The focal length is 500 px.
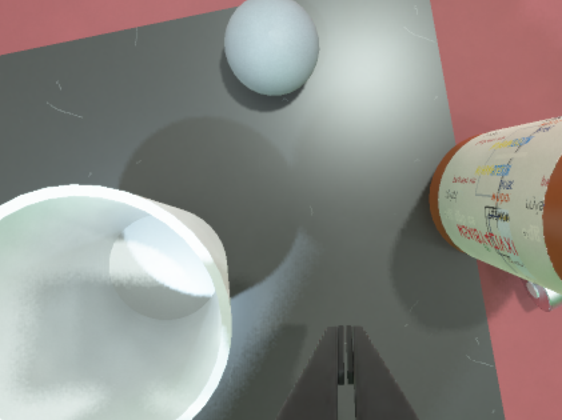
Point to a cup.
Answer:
(86,319)

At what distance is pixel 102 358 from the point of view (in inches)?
7.84

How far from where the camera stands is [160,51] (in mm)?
239

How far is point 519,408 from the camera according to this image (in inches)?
9.83

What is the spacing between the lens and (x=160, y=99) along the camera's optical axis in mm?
240

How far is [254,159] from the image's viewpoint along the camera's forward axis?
0.793ft

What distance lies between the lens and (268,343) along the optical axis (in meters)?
0.248

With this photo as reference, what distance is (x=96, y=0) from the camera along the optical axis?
0.783 feet

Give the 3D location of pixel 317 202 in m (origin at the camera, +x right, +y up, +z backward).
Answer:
(0.018, 0.004, -0.243)

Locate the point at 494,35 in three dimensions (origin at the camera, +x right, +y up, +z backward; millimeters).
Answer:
(103, 84, -237)

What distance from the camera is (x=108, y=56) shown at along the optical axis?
0.239 meters

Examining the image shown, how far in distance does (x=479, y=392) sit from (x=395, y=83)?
165mm

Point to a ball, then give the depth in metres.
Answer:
[271,44], 0.200 metres
